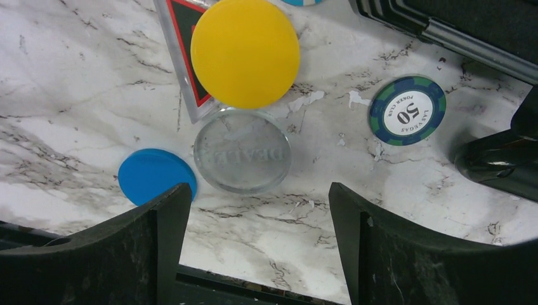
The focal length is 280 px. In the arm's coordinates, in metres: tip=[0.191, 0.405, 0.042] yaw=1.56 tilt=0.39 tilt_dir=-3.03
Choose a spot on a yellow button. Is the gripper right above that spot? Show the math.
Yellow button: at (245, 42)
Going straight down, the gripper lands at: (264, 164)
Offset right in the picture ≈ -0.006 m
Offset up in the picture ≈ 0.073 m
Picture right, in the arm's axes = (cos(yaw), sin(yaw)) = (cos(1.56), sin(1.56)) = (0.011, 1.000)
Picture up, in the arm's axes = (-sin(yaw), cos(yaw)) = (-1.000, 0.011)
Move = offset right × picture right + offset up × picture up = -0.006 × (0.011, 1.000) + 0.073 × (-1.000, 0.011) = (-0.073, -0.005) m
Target = tip + move = (0.191, 0.405) + (-0.073, -0.005) = (0.118, 0.400) m
Distance to move = √((-0.073)² + (-0.005)²) = 0.073 m
Lined up (within 0.02 m)? 0.073 ≥ 0.02, so no
